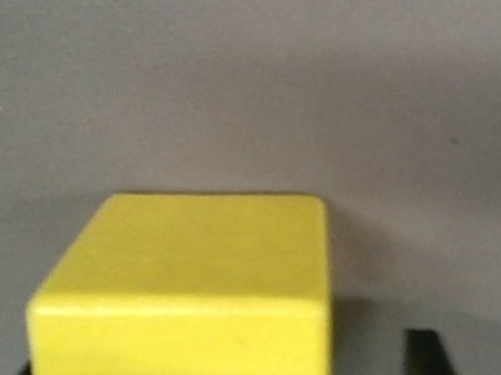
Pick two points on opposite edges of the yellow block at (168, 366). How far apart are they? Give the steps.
Real size ~ 5.0 cm
Opposite edges: (33, 366), (328, 366)
Size in pixels = 328 - 33 = 295 px
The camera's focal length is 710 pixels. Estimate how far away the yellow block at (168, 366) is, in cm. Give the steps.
Distance = focal length * real size / size in pixels = 710 * 5.0 / 295 = 12.0 cm
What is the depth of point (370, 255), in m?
0.164
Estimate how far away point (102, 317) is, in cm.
11.8
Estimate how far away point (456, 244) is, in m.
0.162
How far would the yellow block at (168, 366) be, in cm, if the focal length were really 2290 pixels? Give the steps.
Distance = focal length * real size / size in pixels = 2290 * 5.0 / 295 = 38.8 cm
